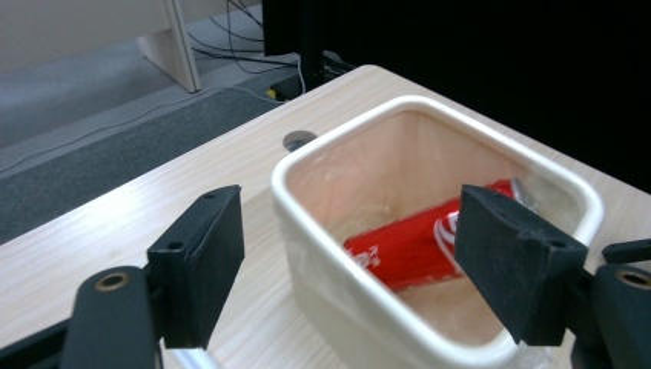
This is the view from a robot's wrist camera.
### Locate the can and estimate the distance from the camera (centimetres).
407,249, 24.2 centimetres

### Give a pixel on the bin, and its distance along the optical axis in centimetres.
323,192, 25.4 centimetres

